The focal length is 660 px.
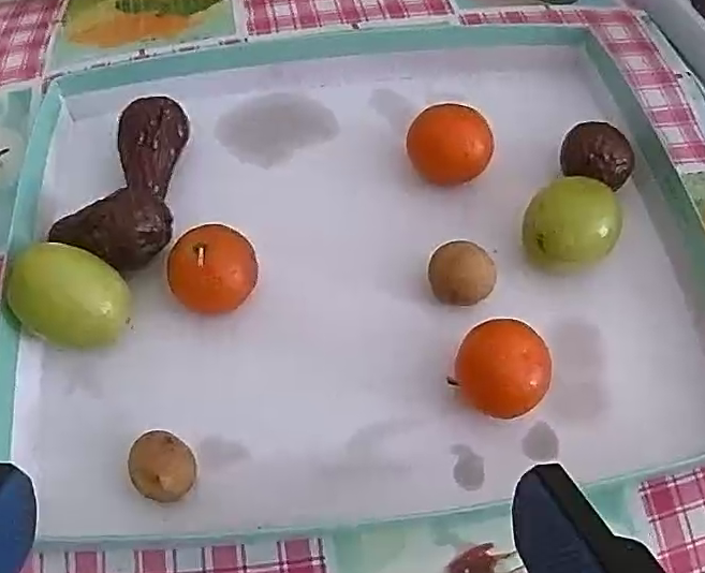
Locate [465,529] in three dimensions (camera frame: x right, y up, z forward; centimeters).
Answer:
(4.2, -8.7, 22.5)

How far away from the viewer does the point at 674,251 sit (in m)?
0.281

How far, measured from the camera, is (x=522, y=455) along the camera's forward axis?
23.8cm

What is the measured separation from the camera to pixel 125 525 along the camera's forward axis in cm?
22.0

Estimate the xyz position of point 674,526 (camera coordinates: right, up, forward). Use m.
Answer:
(0.128, -0.091, 0.223)

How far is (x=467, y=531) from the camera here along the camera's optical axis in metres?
0.224

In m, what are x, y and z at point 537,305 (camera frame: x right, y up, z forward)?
(0.078, -0.008, 0.270)

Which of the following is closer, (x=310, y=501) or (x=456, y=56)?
(x=310, y=501)

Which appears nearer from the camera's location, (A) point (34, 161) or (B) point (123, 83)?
(A) point (34, 161)

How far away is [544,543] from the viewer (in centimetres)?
9.8

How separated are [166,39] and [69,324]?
0.203 metres

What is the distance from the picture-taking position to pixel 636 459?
0.237 meters

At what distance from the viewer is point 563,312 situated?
269 mm

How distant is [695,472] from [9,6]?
50.2 centimetres

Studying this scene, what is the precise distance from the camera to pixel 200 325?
0.263 meters

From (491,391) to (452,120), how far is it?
4.77 inches

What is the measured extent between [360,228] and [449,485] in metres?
0.118

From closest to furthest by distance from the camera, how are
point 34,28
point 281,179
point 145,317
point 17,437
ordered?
point 17,437, point 145,317, point 281,179, point 34,28

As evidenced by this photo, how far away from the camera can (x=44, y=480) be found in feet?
0.744

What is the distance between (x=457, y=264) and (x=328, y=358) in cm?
6.2

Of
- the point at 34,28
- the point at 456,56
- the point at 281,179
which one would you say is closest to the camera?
the point at 281,179

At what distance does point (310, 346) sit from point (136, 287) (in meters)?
0.080
